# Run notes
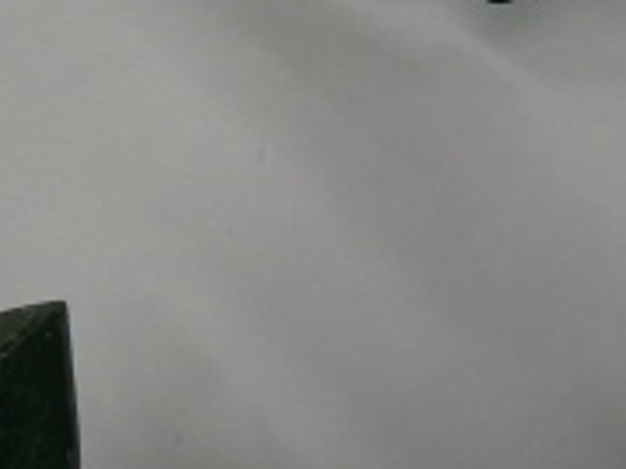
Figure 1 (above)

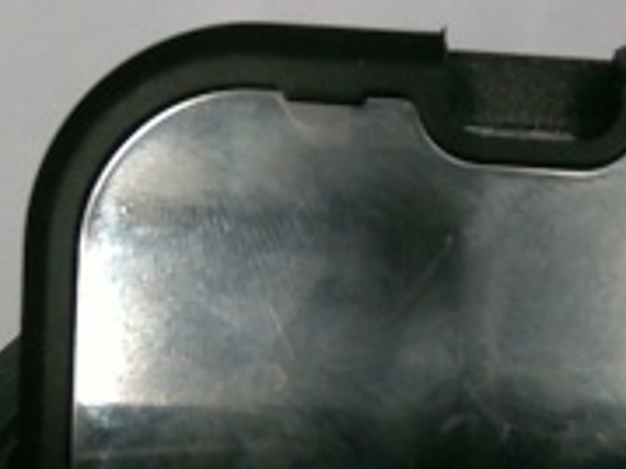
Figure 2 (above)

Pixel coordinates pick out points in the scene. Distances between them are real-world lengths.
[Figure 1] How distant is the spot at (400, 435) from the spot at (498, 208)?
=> 4.8 centimeters.
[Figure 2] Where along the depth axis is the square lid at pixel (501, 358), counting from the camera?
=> 6.6 centimeters.
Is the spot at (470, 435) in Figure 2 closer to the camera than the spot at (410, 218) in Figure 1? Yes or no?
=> Yes.
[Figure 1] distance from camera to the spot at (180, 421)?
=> 12.5 centimeters.
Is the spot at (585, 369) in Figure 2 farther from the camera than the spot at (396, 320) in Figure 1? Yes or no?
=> No.
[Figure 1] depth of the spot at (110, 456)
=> 12.3 centimeters.
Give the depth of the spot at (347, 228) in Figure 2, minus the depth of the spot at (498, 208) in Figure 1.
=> -7.4 centimeters.
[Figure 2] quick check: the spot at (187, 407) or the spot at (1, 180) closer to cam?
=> The spot at (187, 407).
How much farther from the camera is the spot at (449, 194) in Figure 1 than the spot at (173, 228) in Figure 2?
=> 7.6 centimeters.
